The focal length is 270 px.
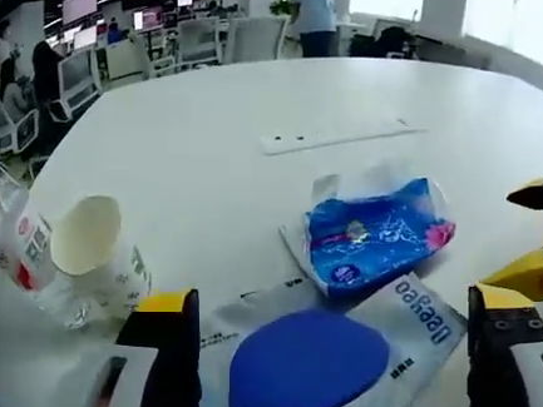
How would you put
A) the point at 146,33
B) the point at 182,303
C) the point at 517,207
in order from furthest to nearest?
1. the point at 146,33
2. the point at 517,207
3. the point at 182,303

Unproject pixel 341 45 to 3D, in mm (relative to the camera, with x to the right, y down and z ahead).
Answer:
(743, -1815, 2584)

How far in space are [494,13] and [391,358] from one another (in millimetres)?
2899

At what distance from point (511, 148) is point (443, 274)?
379 mm

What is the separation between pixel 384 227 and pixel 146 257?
221mm

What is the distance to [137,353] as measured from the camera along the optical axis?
6.9cm

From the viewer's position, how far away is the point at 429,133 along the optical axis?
388 mm

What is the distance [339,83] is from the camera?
0.597 metres

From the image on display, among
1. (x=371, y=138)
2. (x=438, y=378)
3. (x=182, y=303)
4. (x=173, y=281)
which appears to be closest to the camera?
(x=182, y=303)

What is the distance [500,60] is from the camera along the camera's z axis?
145.1 cm

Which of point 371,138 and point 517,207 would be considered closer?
point 517,207

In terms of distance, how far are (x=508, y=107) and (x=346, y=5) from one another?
416.1cm

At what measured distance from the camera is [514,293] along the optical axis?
2.81 inches

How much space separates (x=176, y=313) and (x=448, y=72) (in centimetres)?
118.2

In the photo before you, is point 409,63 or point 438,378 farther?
point 409,63

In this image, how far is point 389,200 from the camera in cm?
21.9

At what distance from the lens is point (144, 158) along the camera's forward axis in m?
0.370

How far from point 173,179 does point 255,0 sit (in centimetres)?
558.0

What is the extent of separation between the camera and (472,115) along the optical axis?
45.5 centimetres

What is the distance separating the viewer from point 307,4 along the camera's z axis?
2.242 metres

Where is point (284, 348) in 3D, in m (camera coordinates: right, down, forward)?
(0.004, 0.095, 0.156)

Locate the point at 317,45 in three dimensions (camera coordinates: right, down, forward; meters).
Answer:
(0.435, -1.682, 2.446)

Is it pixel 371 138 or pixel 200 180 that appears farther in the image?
pixel 371 138
